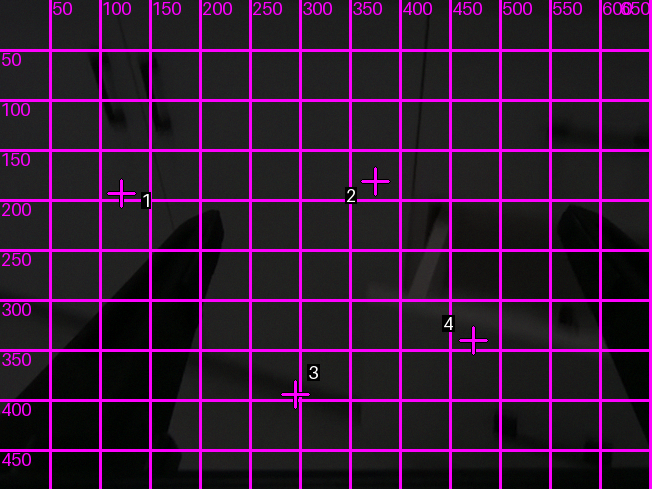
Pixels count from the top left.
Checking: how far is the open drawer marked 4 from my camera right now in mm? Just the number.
363
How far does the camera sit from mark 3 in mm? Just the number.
897
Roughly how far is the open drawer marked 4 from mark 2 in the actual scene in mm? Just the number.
253
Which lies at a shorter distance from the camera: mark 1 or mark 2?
mark 2
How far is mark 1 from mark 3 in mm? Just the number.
492
